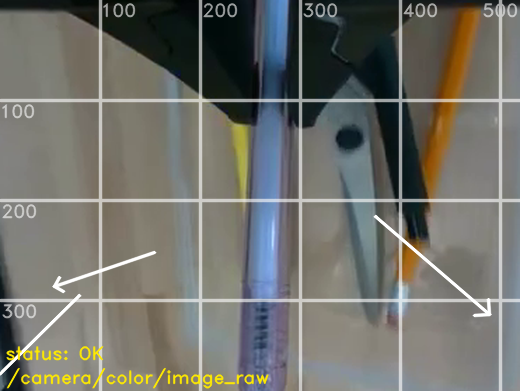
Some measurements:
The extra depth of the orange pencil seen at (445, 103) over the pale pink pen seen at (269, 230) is 6.1 centimeters.
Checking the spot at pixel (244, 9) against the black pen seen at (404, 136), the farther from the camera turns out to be the black pen seen at (404, 136).
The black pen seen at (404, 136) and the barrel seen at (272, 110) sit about 7.7 centimeters from each other.
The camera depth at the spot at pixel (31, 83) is 25.4 centimeters.
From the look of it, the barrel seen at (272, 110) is 9.7 centimeters from the camera.
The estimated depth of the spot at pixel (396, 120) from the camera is 15.5 centimeters.
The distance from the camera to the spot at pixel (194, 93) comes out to 21.5 centimeters.
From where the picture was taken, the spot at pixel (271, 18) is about 9.5 centimeters away.
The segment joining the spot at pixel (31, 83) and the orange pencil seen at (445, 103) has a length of 21.2 centimeters.
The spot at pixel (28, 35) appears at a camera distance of 24.6 centimeters.
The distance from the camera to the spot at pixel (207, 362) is 25.4 centimeters.
